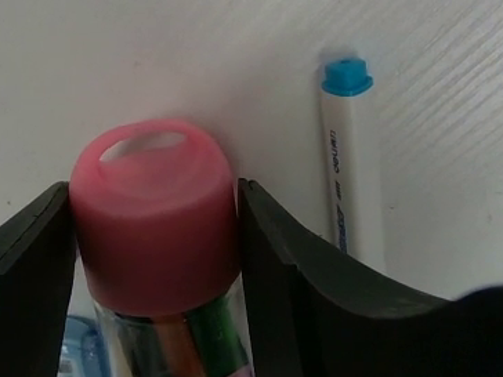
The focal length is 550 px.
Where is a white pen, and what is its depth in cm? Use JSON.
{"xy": [348, 112], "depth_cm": 14.0}
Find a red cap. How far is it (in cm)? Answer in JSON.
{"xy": [155, 214], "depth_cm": 12.7}
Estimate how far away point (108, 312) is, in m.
0.139
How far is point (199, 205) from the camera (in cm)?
12.9
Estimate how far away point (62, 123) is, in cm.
16.7
